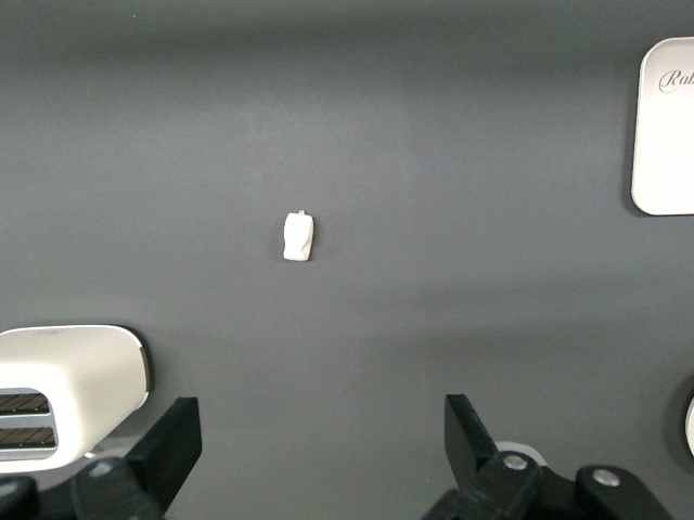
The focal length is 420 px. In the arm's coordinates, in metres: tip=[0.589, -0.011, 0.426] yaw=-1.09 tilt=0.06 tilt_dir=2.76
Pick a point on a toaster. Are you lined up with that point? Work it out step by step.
Toaster: at (64, 385)
Going straight down, the gripper lands at: (357, 269)
Error right in the picture: about -0.312 m
Error up in the picture: about -0.099 m
Picture right, in the arm's axes = (cos(yaw), sin(yaw)) = (cos(-1.09), sin(-1.09)) = (0.462, -0.887)
Picture up, in the arm's axes = (-sin(yaw), cos(yaw)) = (0.887, 0.462)
Move = error right * picture right + error up * picture up = -0.312 * (0.462, -0.887) + (-0.099) * (0.887, 0.462) = (-0.232, 0.231) m
Goal = tip + move = (0.589, -0.011) + (-0.232, 0.231) = (0.357, 0.220) m
Distance to move = sqrt((-0.232)^2 + 0.231^2) = 0.327 m
Lined up (within 0.02 m)? 0.327 >= 0.02, so no
